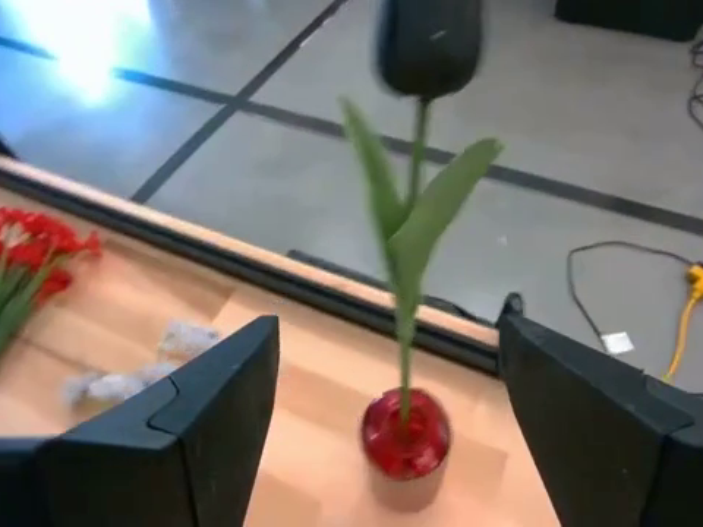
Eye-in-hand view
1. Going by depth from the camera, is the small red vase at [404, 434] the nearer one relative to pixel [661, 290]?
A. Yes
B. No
A
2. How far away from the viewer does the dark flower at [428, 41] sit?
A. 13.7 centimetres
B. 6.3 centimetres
A
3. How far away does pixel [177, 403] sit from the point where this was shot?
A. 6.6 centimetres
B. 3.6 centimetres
A
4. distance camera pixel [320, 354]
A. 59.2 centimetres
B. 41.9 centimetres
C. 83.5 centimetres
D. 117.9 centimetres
B
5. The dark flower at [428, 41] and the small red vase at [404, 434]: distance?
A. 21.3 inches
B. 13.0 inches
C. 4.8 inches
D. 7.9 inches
D
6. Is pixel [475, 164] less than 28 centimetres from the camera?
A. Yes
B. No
A
